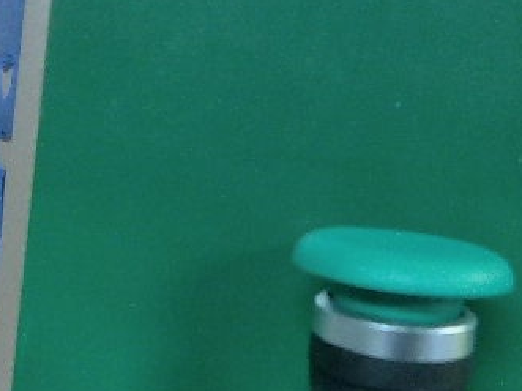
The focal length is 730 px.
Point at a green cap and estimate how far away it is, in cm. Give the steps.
Position in the image: (387, 275)
Endpoints: (294, 261), (506, 291)
Apparent span = √((506 − 294)² + (291 − 261)²) = 214 px
Actual span ≈ 4.2 cm
Distance = focal length × actual span / apparent span = 730 × 4.2 / 214 = 14.3 cm
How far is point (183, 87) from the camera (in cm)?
14.9
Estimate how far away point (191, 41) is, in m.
0.15
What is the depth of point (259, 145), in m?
0.15
